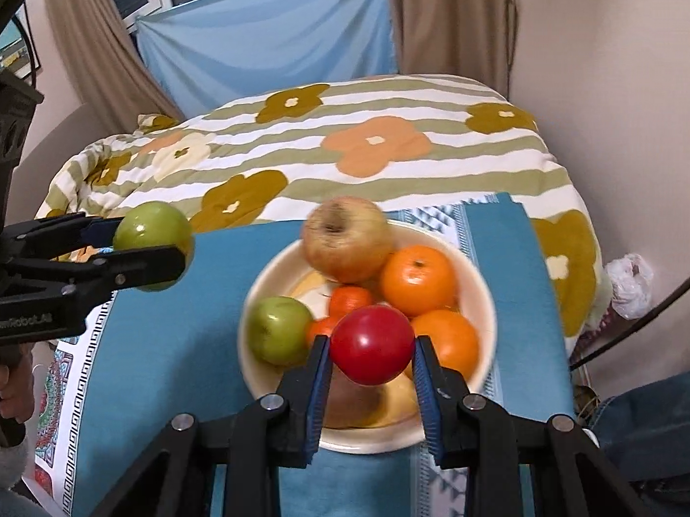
**Question:** How much distance separates the camera from the cream oval bowl at (288, 275)?
(a) 169mm (b) 269mm (c) 106mm
**Answer:** b

**Question:** width of the small red tomato at (373, 344)?
(a) 17mm (b) 109mm (c) 59mm (d) 32mm
**Answer:** d

**Question:** Please estimate how far the small red tomato at (373, 344) lies from the teal cloth at (166, 359).
(a) 573mm (b) 265mm (c) 122mm
**Answer:** b

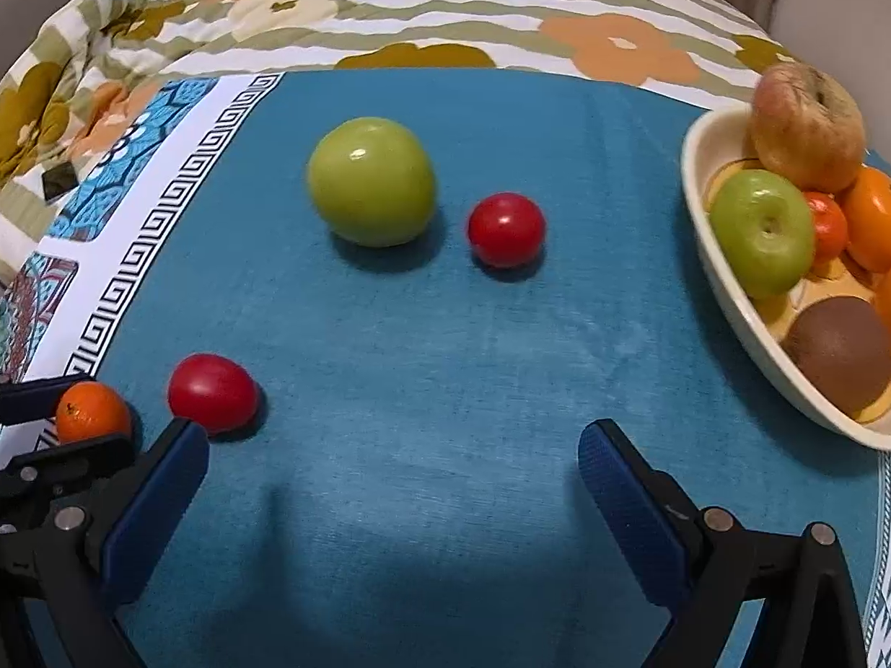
**Question:** How much distance separates the camera from the big green apple at (371, 174)?
(a) 159mm (b) 57mm (c) 95mm
**Answer:** a

**Question:** width of the big green apple at (371, 174)?
(a) 129mm (b) 29mm (c) 79mm (d) 48mm
**Answer:** d

**Question:** Please estimate how far the big green apple at (371, 174) lies from the small red tomato at (506, 223).
(a) 26mm (b) 55mm (c) 114mm
**Answer:** b

